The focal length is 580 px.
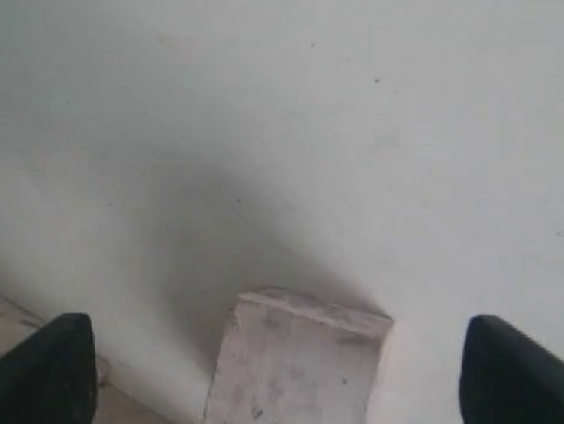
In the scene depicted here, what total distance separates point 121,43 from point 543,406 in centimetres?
17.8

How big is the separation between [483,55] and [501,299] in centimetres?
7.3

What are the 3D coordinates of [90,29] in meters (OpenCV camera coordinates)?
(-0.070, -0.067, 0.213)

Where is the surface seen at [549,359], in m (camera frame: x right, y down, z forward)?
(0.044, 0.024, 0.099)

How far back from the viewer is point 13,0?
0.221 meters

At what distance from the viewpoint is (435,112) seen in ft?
0.588

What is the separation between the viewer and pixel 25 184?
0.218 meters

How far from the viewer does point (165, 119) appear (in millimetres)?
203

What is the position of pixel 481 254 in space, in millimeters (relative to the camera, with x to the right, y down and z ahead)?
(59, 12, 173)

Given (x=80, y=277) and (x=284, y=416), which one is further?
(x=80, y=277)

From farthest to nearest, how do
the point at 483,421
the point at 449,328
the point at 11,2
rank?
the point at 11,2
the point at 449,328
the point at 483,421

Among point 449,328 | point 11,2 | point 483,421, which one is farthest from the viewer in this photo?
point 11,2

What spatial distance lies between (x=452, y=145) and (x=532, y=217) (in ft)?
0.101

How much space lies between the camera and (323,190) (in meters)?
0.187

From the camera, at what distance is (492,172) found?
17.4 cm

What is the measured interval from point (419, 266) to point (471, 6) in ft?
0.265

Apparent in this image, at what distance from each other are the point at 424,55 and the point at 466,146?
3.1 cm

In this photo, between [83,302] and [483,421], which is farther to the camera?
[83,302]

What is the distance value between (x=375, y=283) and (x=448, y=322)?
0.077ft

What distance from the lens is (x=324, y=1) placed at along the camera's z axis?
0.624 feet

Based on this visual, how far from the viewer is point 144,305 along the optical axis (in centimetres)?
20.2

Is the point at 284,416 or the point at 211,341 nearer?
the point at 284,416

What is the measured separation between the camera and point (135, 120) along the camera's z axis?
0.678 feet
